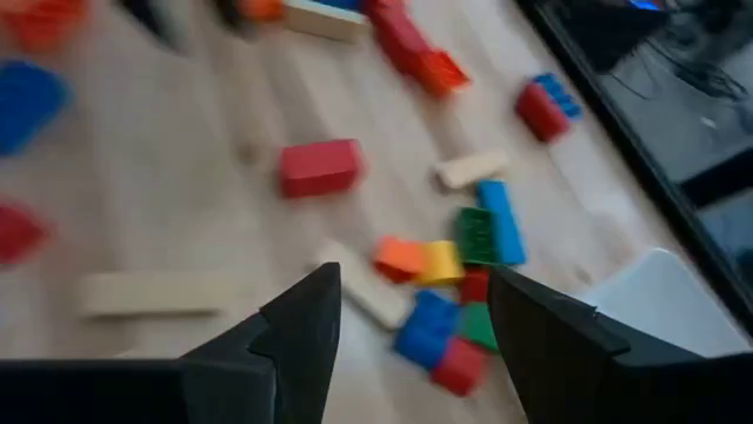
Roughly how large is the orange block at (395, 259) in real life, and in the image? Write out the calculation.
Actual size ≈ 3.6 cm
Edge pixels: (374, 254), (423, 266)
Apparent size = √((423 − 374)² + (266 − 254)²) = 50 px
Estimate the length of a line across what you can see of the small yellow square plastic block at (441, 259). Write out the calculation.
Actual size ≈ 3.3 cm
Edge pixels: (441, 240), (441, 284)
Apparent size = 284 − 240 = 44 px
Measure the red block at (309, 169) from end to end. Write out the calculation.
Actual size ≈ 6.2 cm
Edge pixels: (279, 174), (361, 163)
Apparent size = √((361 − 279)² + (174 − 163)²) = 83 px
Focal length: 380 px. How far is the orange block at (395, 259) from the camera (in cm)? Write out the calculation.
Depth = focal length × actual size ÷ apparent size = 380 × 3.6 ÷ 50 = 27.4 cm
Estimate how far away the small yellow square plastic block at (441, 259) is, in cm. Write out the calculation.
Depth = focal length × actual size ÷ apparent size = 380 × 3.3 ÷ 44 = 28.5 cm
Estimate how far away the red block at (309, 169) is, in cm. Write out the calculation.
Depth = focal length × actual size ÷ apparent size = 380 × 6.2 ÷ 83 = 28.4 cm
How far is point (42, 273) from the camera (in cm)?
23.0
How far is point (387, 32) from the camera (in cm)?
38.4
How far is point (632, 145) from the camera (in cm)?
42.4
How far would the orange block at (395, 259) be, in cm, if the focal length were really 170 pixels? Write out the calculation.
Depth = focal length × actual size ÷ apparent size = 170 × 3.6 ÷ 50 = 12.2 cm
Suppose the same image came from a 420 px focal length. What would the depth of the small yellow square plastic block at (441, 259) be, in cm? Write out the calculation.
Depth = focal length × actual size ÷ apparent size = 420 × 3.3 ÷ 44 = 31.5 cm
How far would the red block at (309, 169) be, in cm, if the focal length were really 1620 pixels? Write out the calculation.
Depth = focal length × actual size ÷ apparent size = 1620 × 6.2 ÷ 83 = 121.0 cm
